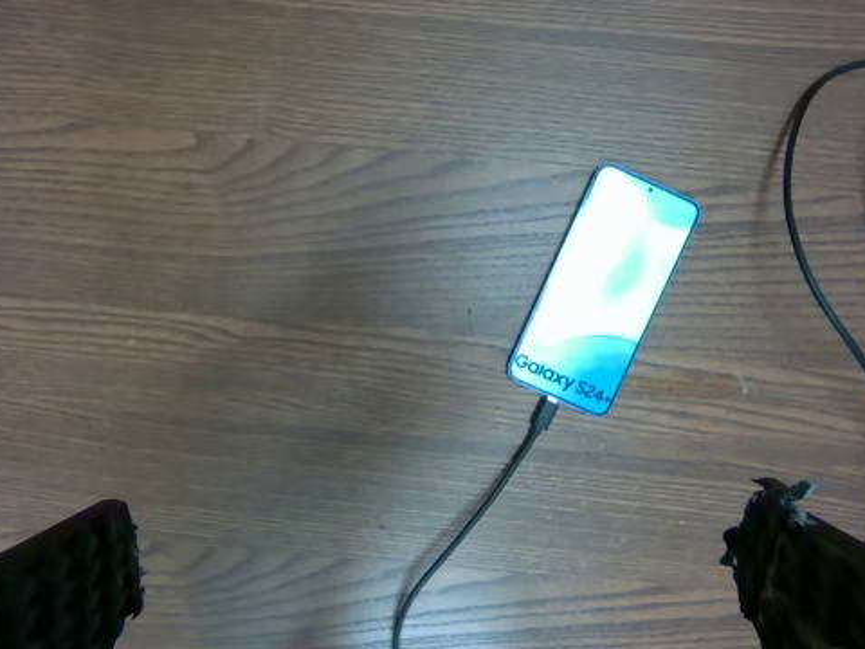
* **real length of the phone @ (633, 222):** 15.7 cm
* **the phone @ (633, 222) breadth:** 7.4 cm
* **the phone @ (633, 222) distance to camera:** 38.9 cm
